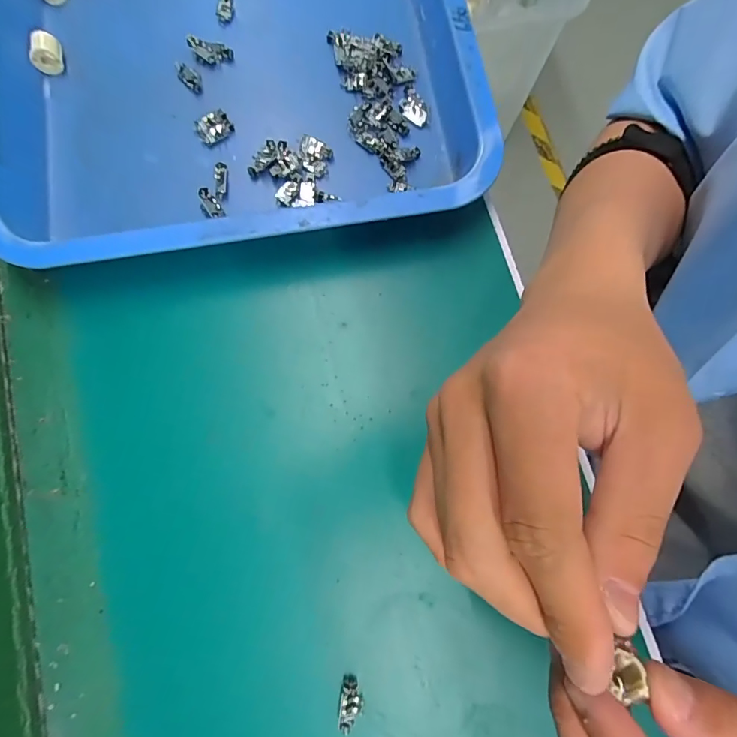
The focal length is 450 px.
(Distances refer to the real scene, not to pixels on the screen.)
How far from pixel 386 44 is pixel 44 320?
32.1 cm

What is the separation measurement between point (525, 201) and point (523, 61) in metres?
0.437

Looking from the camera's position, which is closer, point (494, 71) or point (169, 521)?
point (169, 521)

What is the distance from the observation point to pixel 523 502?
0.378 ft

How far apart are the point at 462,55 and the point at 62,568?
0.426 metres

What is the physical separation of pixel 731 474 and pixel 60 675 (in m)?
0.404

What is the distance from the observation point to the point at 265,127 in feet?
1.116

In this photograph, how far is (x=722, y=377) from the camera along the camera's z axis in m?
0.217

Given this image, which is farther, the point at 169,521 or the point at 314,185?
the point at 314,185

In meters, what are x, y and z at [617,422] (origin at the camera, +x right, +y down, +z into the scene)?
(0.076, 0.017, 0.135)

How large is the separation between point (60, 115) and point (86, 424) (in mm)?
233

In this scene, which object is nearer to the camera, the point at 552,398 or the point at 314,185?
the point at 552,398

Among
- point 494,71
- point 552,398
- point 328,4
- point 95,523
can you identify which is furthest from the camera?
point 494,71

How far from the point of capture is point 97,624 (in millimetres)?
257

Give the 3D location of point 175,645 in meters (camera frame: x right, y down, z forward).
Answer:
(-0.116, 0.167, 0.265)

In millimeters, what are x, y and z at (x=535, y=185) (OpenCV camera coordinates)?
(531, -579, 1432)

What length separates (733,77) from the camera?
9.20 inches

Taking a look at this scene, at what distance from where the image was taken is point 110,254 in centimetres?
28.0

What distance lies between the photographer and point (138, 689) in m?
0.250

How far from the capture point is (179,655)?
0.263m

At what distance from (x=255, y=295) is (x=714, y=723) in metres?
0.319

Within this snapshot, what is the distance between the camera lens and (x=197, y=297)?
32.2 cm

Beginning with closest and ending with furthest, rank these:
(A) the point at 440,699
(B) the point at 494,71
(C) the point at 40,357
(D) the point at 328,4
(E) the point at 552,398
1. (E) the point at 552,398
2. (A) the point at 440,699
3. (C) the point at 40,357
4. (D) the point at 328,4
5. (B) the point at 494,71
